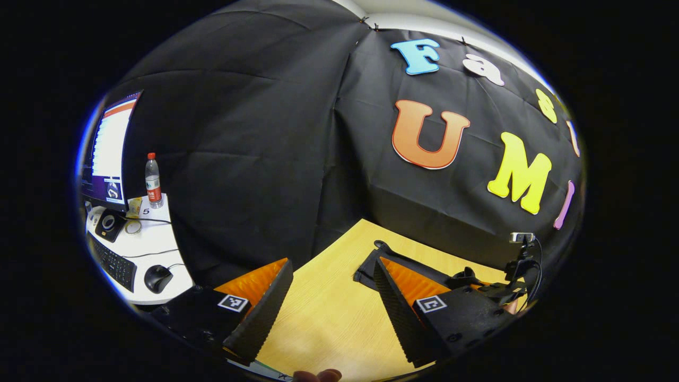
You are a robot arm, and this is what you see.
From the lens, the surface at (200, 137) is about 40.0 cm away.
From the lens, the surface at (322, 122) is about 66.6 cm away.
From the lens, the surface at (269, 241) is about 77.3 cm away.
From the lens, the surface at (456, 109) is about 48.1 cm away.
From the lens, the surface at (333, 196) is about 82.5 cm away.
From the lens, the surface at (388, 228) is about 72.9 cm away.
